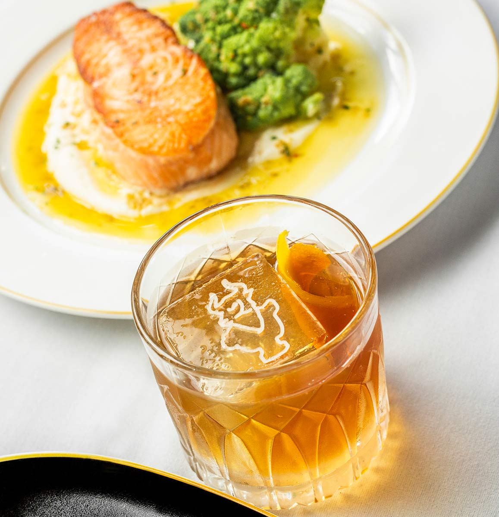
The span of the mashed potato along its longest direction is 13.5 centimetres.
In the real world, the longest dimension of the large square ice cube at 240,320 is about 5.0 centimetres.
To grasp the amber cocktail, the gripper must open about 7.7 centimetres.
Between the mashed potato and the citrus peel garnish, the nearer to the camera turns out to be the citrus peel garnish.
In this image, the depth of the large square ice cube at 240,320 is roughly 31.5 centimetres.
